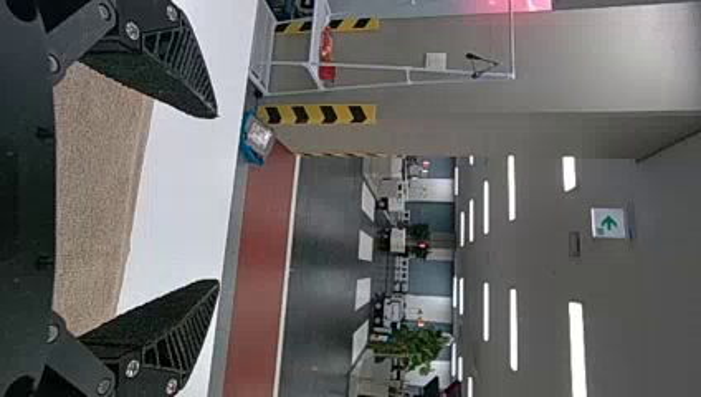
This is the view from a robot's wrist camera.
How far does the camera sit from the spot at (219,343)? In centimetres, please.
I'd say 225.8cm.
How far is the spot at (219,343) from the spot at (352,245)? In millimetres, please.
That's roughly 4099mm.
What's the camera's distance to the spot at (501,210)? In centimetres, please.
Estimated at 720.6cm.
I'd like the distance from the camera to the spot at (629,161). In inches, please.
Looks like 110.4in.
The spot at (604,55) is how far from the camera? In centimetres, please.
Roughly 206.5cm from the viewpoint.
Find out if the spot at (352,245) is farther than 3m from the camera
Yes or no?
yes
